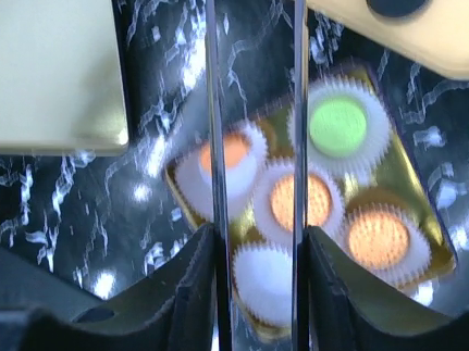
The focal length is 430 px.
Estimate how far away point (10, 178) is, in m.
0.406
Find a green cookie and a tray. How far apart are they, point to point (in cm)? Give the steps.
Green cookie: at (338, 118), depth ≈ 32.7 cm
Tray: at (16, 2), depth ≈ 35.6 cm
Difference across the image ≈ 28.6 cm
Depth difference = 35.6 - 32.7 = 2.9 cm
Distance = √(difference across the image² + depth difference²) = √(28.6² + 2.9²) = 28.7 cm
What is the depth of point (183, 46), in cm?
34.5
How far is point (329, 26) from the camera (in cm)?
32.4
